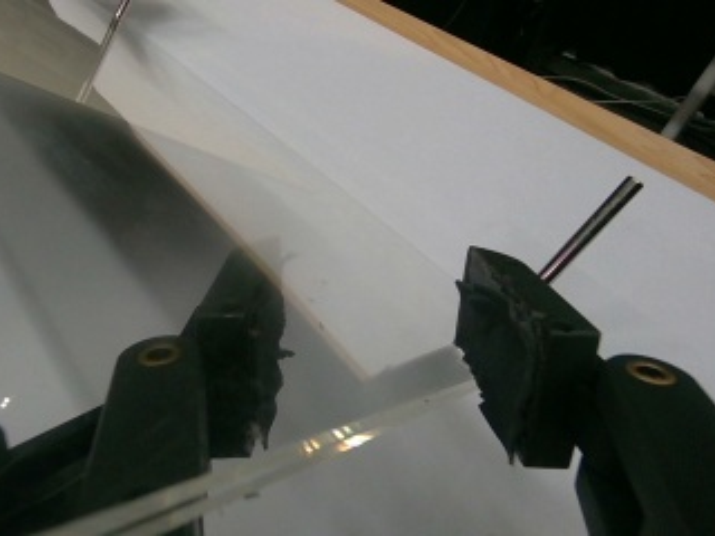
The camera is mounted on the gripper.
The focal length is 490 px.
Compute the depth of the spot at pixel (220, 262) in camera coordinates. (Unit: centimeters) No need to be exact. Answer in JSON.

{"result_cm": 19}

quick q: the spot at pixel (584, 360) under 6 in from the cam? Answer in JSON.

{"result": true}

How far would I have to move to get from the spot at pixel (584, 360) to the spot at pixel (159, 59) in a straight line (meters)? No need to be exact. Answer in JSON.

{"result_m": 0.31}

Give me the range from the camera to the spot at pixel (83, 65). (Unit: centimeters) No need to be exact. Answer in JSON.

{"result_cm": 26}

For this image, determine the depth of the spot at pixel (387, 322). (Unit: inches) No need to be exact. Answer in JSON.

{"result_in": 7}

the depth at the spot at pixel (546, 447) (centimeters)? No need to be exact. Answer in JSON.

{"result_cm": 8}

